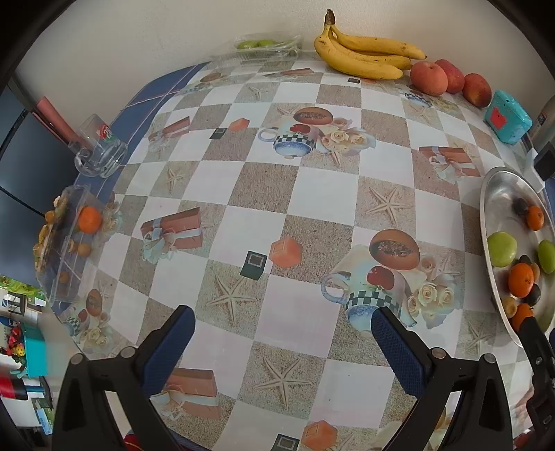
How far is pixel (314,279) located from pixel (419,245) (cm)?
10.9
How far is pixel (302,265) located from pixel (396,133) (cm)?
20.8
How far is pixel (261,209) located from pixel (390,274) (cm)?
14.0
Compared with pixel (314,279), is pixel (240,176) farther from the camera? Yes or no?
Yes
